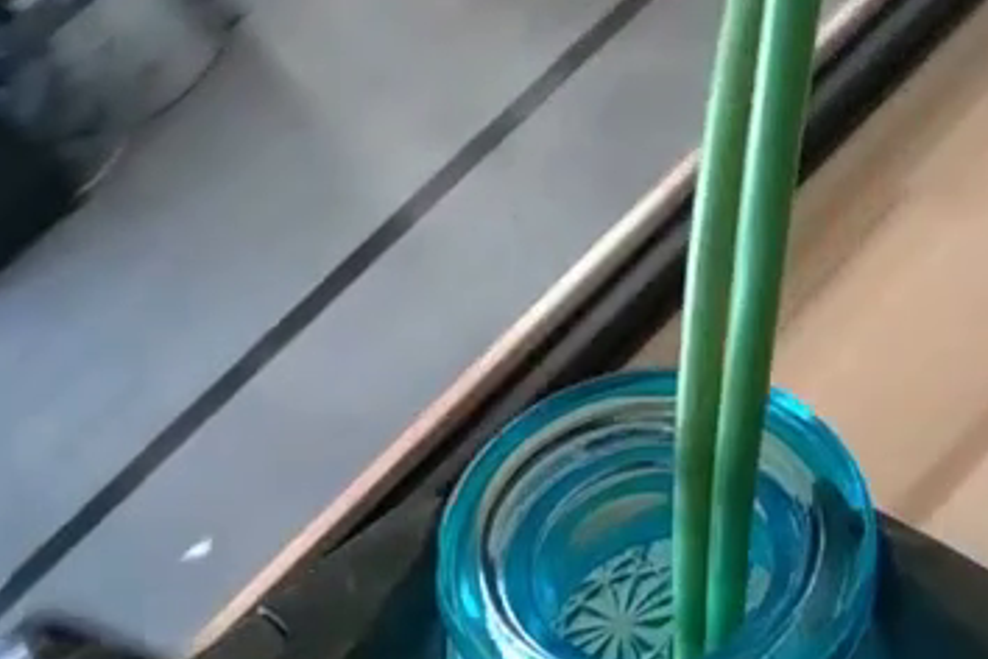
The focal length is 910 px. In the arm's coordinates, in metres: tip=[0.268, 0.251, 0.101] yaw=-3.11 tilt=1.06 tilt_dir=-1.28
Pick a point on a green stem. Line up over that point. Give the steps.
Green stem: at (749, 378)
Going straight down, the gripper lands at: (636, 548)
Gap right in the picture ≈ 0.021 m
Gap up in the picture ≈ 0.000 m
Picture right, in the arm's axes = (cos(yaw), sin(yaw)) = (cos(-3.11), sin(-3.11)) = (-1.000, -0.032)
Picture up, in the arm's axes = (-sin(yaw), cos(yaw)) = (0.032, -1.000)
Move = gap right × picture right + gap up × picture up = 0.021 × (-1.000, -0.032) + 0.000 × (0.032, -1.000) = (-0.021, -0.001) m
New position = tip + move = (0.268, 0.251) + (-0.021, -0.001) = (0.247, 0.250) m
Distance to move = √((-0.021)² + (-0.001)²) = 0.021 m
Lined up to begin with (within 0.02 m)? 0.021 ≥ 0.02, so no
